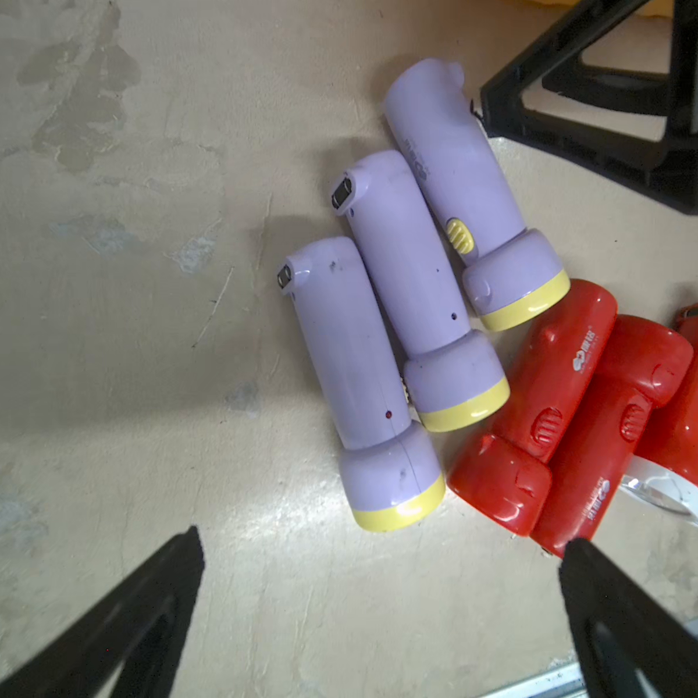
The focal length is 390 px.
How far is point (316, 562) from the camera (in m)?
0.197
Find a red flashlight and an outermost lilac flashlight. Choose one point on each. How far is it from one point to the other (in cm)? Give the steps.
Red flashlight: pixel (501, 473), depth ≈ 17.8 cm
Outermost lilac flashlight: pixel (516, 280), depth ≈ 17.8 cm
Difference across the image ≈ 8.3 cm
Depth difference = 17.8 − 17.8 = 0.0 cm
Distance = √(difference across the image² + depth difference²) = √(8.3² + 0.0²) = 8.3 cm
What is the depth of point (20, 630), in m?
0.169
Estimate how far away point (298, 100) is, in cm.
19.3
